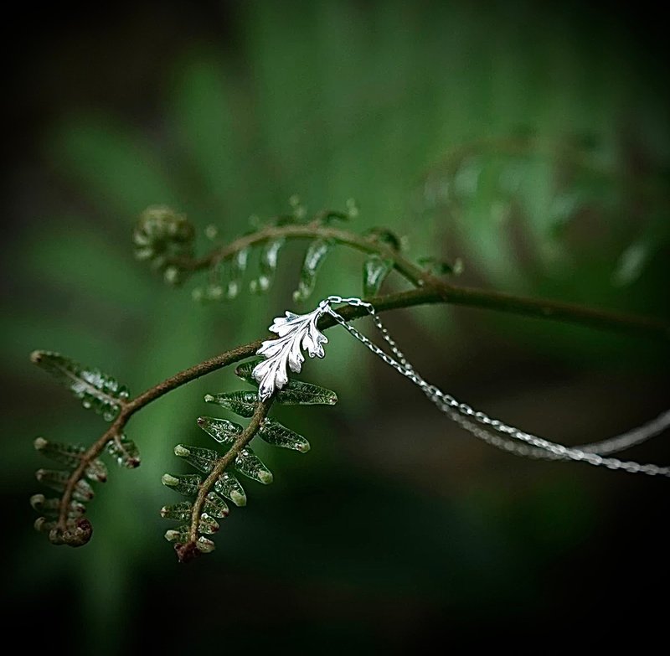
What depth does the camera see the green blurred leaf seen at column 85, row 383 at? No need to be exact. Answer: 224 mm
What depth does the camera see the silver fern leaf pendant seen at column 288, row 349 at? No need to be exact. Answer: 219 mm
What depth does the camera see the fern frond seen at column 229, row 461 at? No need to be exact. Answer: 215 mm
